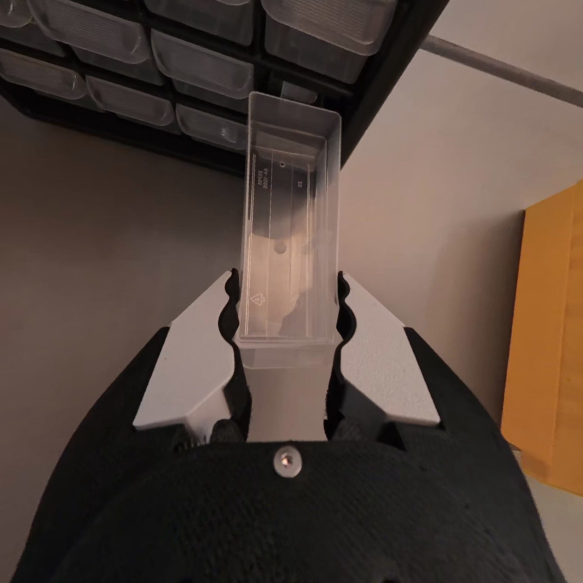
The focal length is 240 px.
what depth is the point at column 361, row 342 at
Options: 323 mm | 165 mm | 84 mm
84 mm
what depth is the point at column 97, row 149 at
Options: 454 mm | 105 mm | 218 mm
218 mm
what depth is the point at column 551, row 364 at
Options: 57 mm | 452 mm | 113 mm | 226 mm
226 mm
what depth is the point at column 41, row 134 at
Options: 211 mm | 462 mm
211 mm
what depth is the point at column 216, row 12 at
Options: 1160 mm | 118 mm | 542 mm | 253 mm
118 mm
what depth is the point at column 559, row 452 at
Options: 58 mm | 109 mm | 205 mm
205 mm
